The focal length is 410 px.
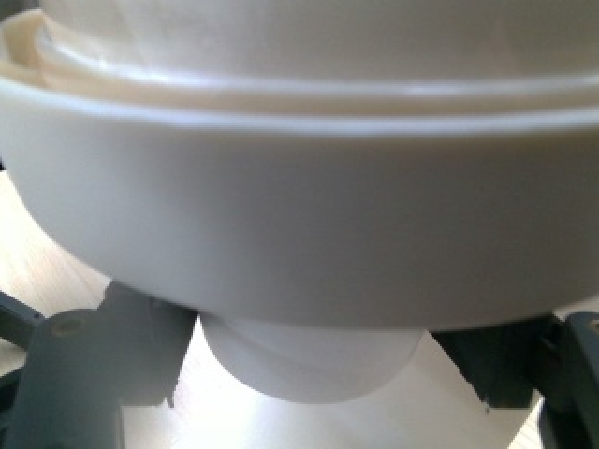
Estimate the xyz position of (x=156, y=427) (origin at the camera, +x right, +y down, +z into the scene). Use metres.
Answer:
(-0.070, 0.099, 0.194)

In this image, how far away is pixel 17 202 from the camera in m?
0.356

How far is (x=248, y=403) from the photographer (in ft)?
0.641

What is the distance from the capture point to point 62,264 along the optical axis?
0.951 ft

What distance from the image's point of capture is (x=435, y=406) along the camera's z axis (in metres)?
0.161

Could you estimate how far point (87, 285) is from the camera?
0.892 ft

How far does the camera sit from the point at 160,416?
199 millimetres

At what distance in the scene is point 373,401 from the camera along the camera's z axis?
0.586ft

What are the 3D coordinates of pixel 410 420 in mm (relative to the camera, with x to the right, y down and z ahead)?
(45, 80, 169)

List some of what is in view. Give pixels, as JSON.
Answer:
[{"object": "bottom paper cup", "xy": [311, 360]}]

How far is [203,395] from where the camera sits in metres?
0.209
